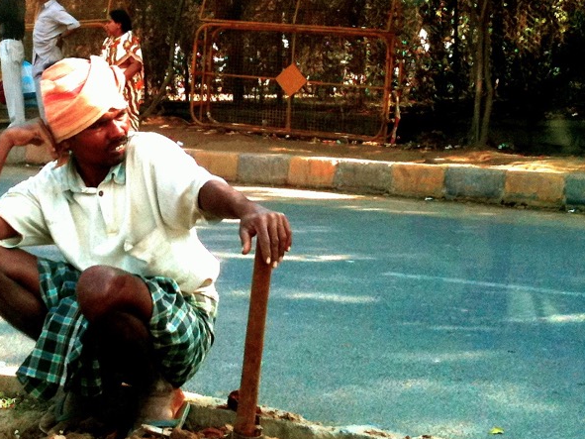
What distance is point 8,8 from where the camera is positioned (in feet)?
45.3

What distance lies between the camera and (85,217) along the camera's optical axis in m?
3.63

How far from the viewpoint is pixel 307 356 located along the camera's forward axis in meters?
5.03

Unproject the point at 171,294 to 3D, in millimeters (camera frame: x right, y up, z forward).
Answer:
(-375, -234, 3484)

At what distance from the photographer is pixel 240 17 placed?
48.4ft

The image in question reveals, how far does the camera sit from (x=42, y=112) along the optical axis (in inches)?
137

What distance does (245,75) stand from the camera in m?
14.7

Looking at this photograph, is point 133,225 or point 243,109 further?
point 243,109

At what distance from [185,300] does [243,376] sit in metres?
0.49

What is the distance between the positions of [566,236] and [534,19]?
5400 millimetres

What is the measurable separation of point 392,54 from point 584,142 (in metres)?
2.55

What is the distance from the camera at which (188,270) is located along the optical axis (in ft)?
11.8

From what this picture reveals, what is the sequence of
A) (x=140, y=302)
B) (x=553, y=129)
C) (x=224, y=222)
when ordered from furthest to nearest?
(x=553, y=129), (x=224, y=222), (x=140, y=302)

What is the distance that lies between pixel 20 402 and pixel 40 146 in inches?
38.3

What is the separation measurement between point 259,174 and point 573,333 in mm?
6640

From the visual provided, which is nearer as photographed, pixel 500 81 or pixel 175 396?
pixel 175 396

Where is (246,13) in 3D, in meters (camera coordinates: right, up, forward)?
(-0.59, 2.69, 14.67)

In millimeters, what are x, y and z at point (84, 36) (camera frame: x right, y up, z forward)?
(-2919, 2572, 15800)

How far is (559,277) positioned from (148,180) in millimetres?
3967

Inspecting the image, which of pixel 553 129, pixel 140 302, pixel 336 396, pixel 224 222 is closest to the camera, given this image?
pixel 140 302

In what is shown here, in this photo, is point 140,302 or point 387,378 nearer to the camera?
point 140,302

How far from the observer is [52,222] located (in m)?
3.66

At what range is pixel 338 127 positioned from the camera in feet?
45.9
